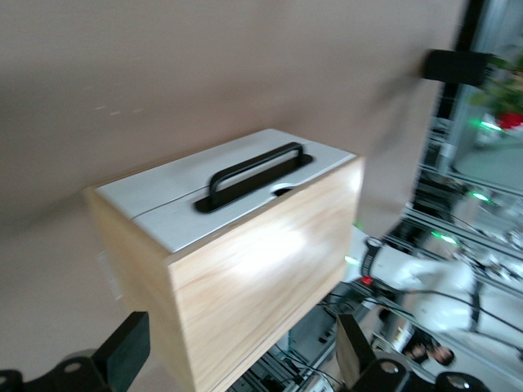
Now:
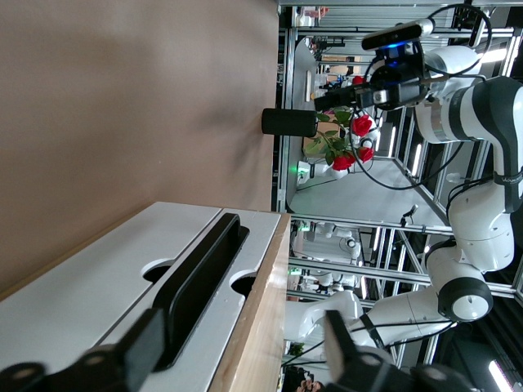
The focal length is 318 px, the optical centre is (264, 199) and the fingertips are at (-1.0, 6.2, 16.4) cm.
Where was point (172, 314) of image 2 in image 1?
[216, 190]
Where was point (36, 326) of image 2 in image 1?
[164, 179]
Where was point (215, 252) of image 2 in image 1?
[274, 168]
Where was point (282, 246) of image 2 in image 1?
[335, 177]
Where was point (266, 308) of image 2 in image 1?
[297, 212]
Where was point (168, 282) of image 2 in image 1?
[219, 172]
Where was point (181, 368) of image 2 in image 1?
[212, 217]
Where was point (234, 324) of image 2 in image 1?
[256, 207]
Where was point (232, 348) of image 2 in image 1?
[244, 217]
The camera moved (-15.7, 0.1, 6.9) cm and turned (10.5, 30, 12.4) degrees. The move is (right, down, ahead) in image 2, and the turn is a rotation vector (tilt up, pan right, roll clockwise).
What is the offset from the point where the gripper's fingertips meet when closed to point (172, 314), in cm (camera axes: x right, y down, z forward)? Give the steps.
Same point in image 1: (216, 190)
Lens distortion: small
Corrected for the turn = (216, 190) rotated by (-10.5, -30, -12.4) degrees = (15, 291)
Disparity in x = 15 - 172 = -157 px
Pixels from centre = 15 - 264 = -249 px
Depth = (focal length * move right - pixels from centre * move ahead) / disparity = (318 * (-15.7) - (-249) * 6.9) / (-157) = (-4992.6 - (-1718.1)) / (-157) = -3274.5 / (-157) = 20.9 cm
Right of the camera = (x - centre x) * depth / focal length = (172 - 264) * 20.9 / 318 = -6.0 cm
Down from the camera = (y - centre y) * depth / focal length = (314 - 199) * 20.9 / 318 = 7.6 cm
From the fingertips = (right, down, depth) - fingertips = (-6.0, 7.6, 20.9) - (-1.0, 6.2, 16.4) = (-5.0, 1.4, 4.5) cm
Would closing now pinch that exact spot? no
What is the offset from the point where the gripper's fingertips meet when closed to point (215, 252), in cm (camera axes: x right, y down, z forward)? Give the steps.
Same point in image 1: (274, 168)
Lens distortion: small
Corrected for the turn = (274, 168) rotated by (-10.5, -30, -12.4) degrees = (93, 246)
Disparity in x = 93 - 215 = -122 px
Pixels from centre = 93 - 264 = -171 px
Depth = (focal length * move right - pixels from centre * move ahead) / disparity = (318 * (-15.7) - (-171) * 6.9) / (-122) = (-4992.6 - (-1179.9)) / (-122) = -3812.7 / (-122) = 31.3 cm
Right of the camera = (x - centre x) * depth / focal length = (215 - 264) * 31.3 / 318 = -4.8 cm
Down from the camera = (y - centre y) * depth / focal length = (252 - 199) * 31.3 / 318 = 5.2 cm
From the fingertips = (right, down, depth) - fingertips = (-4.8, 5.2, 31.3) - (-1.0, 6.2, 16.4) = (-3.8, -1.0, 14.9) cm
Would closing now pinch that exact spot? no
